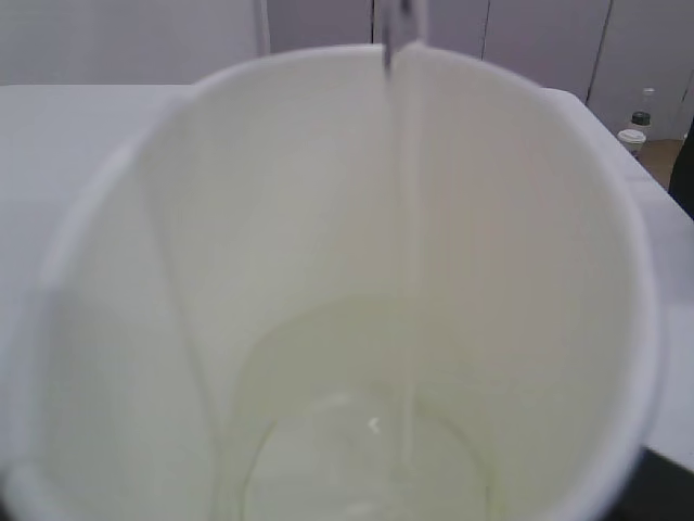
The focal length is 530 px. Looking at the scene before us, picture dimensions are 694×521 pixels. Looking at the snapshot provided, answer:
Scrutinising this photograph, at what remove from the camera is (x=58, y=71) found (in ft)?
2.148

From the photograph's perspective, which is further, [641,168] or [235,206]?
[641,168]

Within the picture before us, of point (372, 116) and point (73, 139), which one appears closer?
point (372, 116)

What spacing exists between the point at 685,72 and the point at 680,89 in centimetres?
6.1

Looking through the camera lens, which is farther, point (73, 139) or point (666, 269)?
point (73, 139)

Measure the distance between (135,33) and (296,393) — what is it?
30.12 inches

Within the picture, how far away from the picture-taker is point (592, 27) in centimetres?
176.7

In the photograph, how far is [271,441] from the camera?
0.144m

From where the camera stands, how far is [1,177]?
15.59 inches

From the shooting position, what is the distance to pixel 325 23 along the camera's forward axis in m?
1.718

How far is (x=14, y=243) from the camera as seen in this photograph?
1.068 feet

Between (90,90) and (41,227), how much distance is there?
0.884 feet

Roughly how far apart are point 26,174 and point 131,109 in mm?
140

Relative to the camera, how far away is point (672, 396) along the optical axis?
229mm

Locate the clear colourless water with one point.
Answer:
(358,457)

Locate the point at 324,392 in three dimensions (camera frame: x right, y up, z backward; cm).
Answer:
(-0.6, -4.3, -15.4)

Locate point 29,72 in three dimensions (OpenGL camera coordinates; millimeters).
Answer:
(-362, 195, -614)

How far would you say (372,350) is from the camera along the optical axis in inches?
6.01
